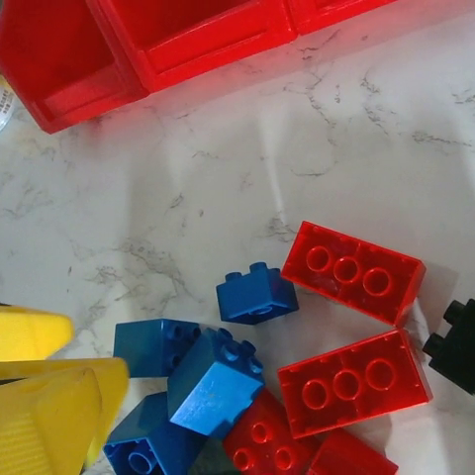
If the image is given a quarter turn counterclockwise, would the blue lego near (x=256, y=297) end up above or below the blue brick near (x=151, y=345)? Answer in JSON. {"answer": "above"}
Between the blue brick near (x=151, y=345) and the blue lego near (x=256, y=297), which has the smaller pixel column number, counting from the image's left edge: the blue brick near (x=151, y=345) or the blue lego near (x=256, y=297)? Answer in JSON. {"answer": "the blue brick"}
